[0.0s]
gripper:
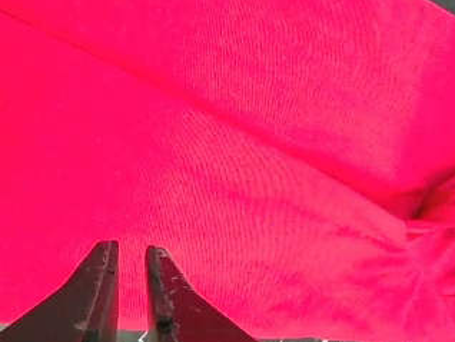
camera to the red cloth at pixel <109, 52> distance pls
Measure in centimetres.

20

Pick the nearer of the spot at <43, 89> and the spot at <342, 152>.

spot at <43, 89>

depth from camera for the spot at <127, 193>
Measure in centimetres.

22

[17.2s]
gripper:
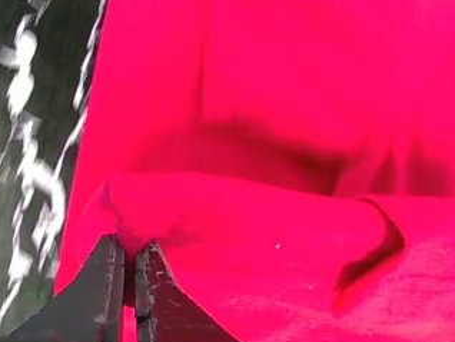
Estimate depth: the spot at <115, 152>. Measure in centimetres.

21

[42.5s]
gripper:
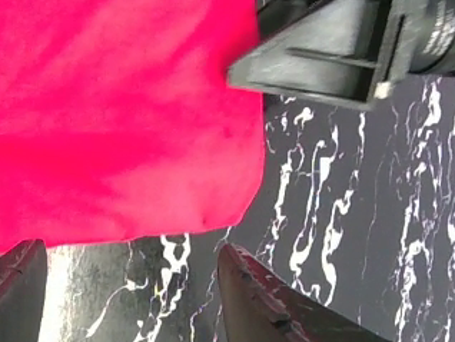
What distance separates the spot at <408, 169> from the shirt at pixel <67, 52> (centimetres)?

38

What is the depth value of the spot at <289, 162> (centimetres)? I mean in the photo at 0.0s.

28

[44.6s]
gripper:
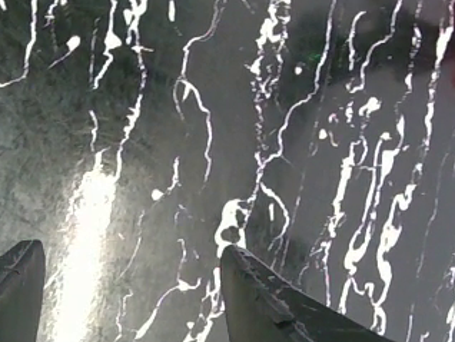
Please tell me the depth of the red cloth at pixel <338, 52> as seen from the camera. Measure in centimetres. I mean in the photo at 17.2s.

23

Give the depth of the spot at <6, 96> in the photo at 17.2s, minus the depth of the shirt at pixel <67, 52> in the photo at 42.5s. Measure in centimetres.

-5

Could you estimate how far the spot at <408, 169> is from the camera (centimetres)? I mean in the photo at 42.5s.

55

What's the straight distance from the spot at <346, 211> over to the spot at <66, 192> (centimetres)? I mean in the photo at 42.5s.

28

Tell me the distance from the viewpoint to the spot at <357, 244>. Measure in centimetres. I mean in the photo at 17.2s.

20

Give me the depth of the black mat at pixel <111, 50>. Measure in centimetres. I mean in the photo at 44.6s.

26

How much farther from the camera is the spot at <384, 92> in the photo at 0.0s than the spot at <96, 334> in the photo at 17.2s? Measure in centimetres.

24

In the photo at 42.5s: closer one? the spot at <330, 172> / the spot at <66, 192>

spot at <66, 192>

